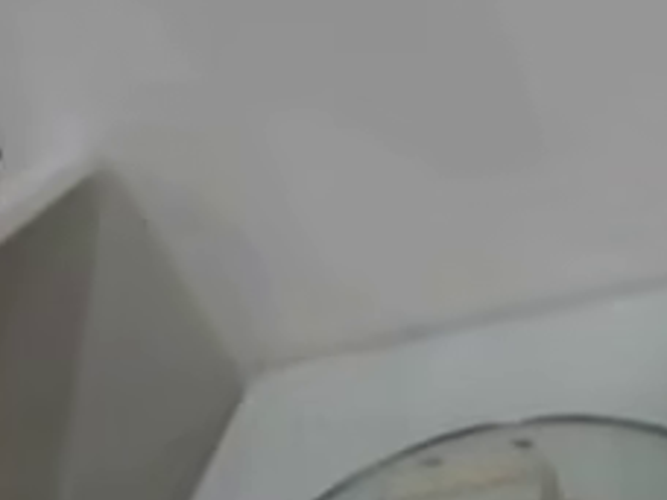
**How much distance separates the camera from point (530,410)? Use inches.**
around 23.1 inches

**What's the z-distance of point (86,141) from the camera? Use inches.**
around 29.0 inches

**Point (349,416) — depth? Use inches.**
around 25.8 inches

